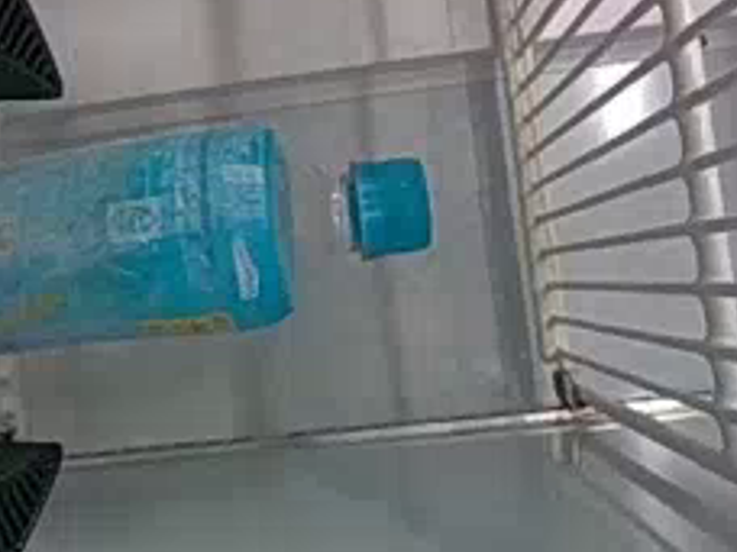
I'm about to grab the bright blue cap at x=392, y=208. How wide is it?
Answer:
0.024 meters
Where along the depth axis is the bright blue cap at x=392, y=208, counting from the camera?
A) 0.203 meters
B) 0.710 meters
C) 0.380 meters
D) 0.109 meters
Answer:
A
